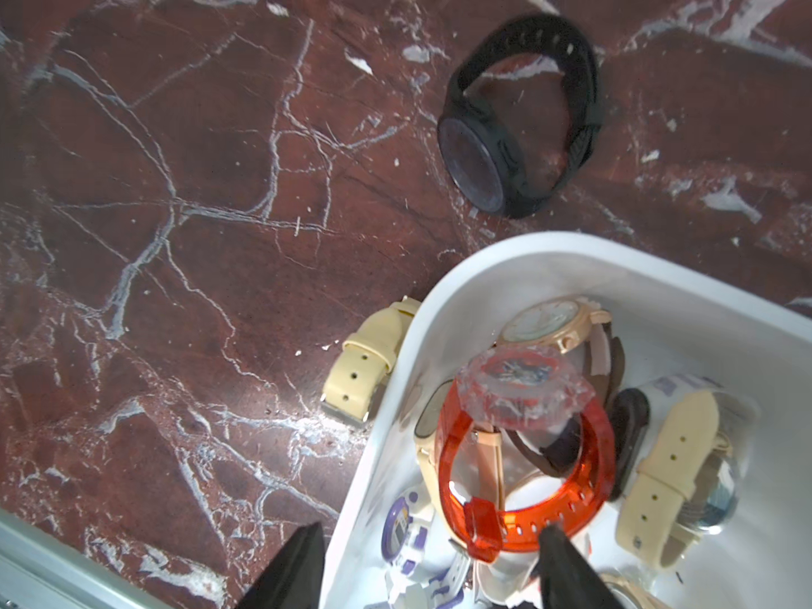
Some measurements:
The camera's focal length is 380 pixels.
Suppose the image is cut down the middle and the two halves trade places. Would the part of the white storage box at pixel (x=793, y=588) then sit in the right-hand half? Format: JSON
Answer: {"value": "no"}
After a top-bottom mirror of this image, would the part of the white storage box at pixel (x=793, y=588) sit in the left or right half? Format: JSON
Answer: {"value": "right"}
